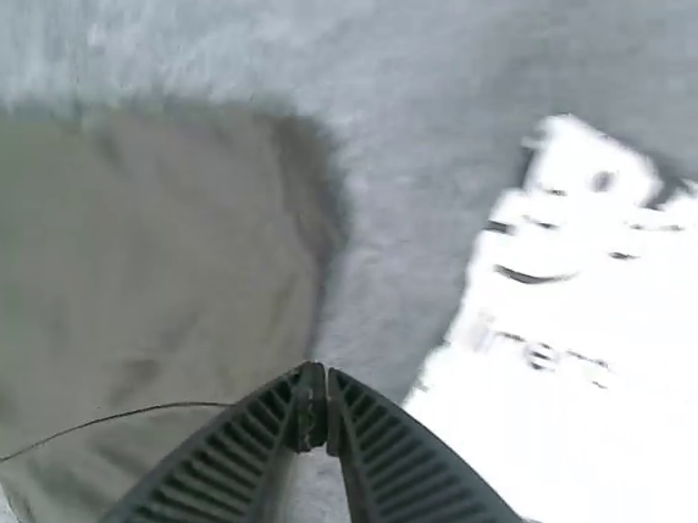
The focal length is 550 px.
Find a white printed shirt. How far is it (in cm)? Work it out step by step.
Pixel: (598, 365)
Edge pixels: (535, 520), (684, 181)
Apparent span = sqrt((684 - 535)^2 + (520 - 181)^2) = 370 px
True span: about 16.4 cm
Distance from the camera = focal length * true span / apparent span = 550 * 16.4 / 370 = 24.4 cm
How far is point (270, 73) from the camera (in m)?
0.235
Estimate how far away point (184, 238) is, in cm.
24.6
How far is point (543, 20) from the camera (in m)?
0.239
